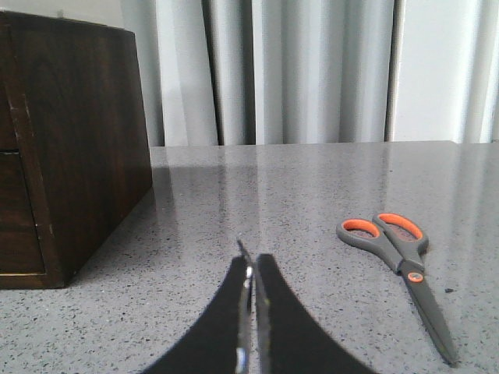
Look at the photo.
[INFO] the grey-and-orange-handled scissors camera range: 345 mm
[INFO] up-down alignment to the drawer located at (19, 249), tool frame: down 85 mm
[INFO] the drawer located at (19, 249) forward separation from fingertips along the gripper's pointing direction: 164 mm
